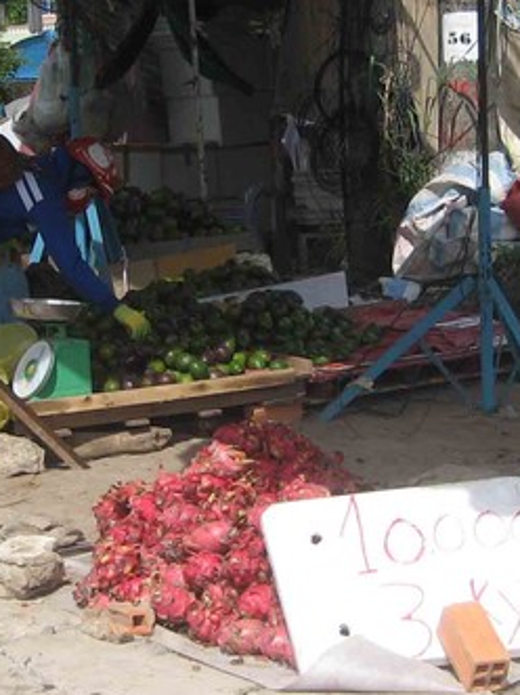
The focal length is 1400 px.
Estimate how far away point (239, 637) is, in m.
3.908
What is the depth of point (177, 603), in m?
4.105
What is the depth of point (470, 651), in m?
3.631
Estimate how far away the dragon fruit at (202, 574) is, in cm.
412.1
